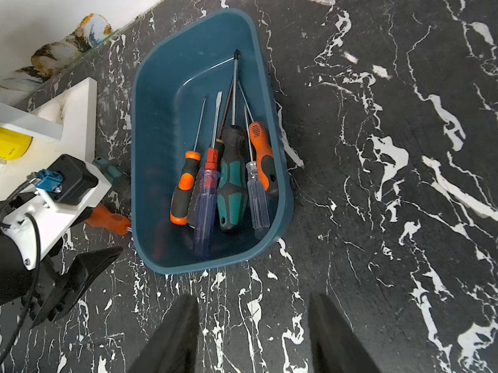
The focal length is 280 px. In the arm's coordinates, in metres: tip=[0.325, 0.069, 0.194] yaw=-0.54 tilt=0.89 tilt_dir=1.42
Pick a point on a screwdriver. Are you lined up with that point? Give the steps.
Screwdriver: at (181, 197)
Spot straight below the gripper: (340, 276)
Error right in the image ≈ -0.160 m
Error up in the image ≈ 0.073 m
Image right, in the arm's axes = (cos(yaw), sin(yaw)) = (cos(-0.54), sin(-0.54)) = (0.858, -0.514)
Image up, in the arm's axes = (-sin(yaw), cos(yaw)) = (0.514, 0.858)
Move = error right · image right + error up · image up = -0.160 · (0.858, -0.514) + 0.073 · (0.514, 0.858) = (-0.100, 0.145) m
Target = tip + move = (0.325, 0.069) + (-0.100, 0.145) = (0.225, 0.214) m
Length of the move = √((-0.100)² + 0.145²) = 0.176 m
Lined up (within 0.02 m)? 0.176 ≥ 0.02, so no
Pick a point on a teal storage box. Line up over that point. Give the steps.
Teal storage box: at (184, 73)
Spot straight below the gripper: (340, 276)
Error right in the image ≈ -0.175 m
Error up in the image ≈ 0.228 m
Image right, in the arm's axes = (cos(yaw), sin(yaw)) = (cos(-0.54), sin(-0.54)) = (0.858, -0.514)
Image up, in the arm's axes = (-sin(yaw), cos(yaw)) = (0.514, 0.858)
Move = error right · image right + error up · image up = -0.175 · (0.858, -0.514) + 0.228 · (0.514, 0.858) = (-0.033, 0.286) m
Target = tip + move = (0.325, 0.069) + (-0.033, 0.286) = (0.292, 0.355) m
Length of the move = √((-0.033)² + 0.286²) = 0.288 m
Already lined up (within 0.02 m)? 0.288 ≥ 0.02, so no
